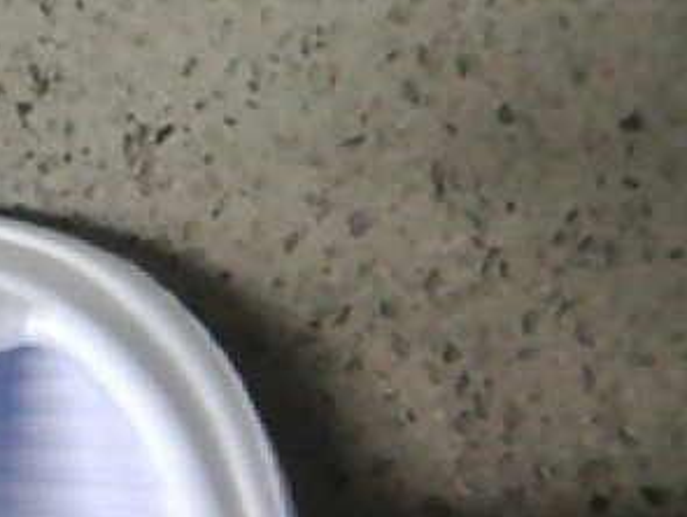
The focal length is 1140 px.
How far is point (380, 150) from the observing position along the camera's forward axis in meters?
0.141

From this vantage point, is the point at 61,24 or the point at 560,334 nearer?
the point at 560,334

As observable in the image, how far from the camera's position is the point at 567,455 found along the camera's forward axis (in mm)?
128

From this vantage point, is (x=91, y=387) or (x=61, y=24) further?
(x=61, y=24)

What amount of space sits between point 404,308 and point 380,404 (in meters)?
0.012

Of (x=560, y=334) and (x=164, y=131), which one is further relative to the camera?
(x=164, y=131)

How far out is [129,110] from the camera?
0.154 meters

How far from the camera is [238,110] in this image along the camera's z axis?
0.149 m

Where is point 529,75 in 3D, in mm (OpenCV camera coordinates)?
(21, -21, 137)

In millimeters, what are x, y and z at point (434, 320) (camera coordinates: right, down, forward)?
(11, 7, 135)

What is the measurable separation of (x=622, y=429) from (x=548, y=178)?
0.030 meters

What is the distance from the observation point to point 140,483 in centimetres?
13.0

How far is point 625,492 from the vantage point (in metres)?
0.125

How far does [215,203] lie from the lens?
148mm

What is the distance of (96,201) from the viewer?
15.4 cm

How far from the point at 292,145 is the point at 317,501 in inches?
1.76

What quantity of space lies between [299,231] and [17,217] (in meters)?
0.043

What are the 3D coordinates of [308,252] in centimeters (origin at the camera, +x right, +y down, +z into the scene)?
(-0.4, -0.1, 14.2)

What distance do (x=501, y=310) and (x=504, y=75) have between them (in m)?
0.028

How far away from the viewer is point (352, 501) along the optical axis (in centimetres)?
13.5

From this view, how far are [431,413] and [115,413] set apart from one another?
0.037 meters
